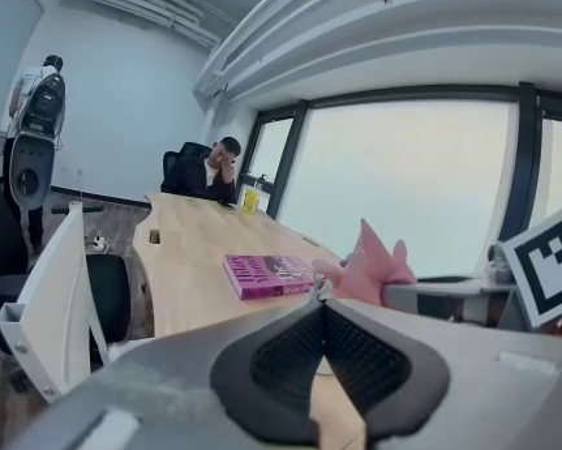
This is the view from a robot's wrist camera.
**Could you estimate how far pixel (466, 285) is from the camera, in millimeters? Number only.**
123

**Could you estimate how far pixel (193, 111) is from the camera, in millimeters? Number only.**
2711

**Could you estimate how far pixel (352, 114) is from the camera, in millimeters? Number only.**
1233

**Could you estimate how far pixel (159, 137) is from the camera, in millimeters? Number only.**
2605

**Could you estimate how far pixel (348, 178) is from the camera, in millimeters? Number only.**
1244

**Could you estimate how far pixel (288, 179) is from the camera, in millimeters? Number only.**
1748

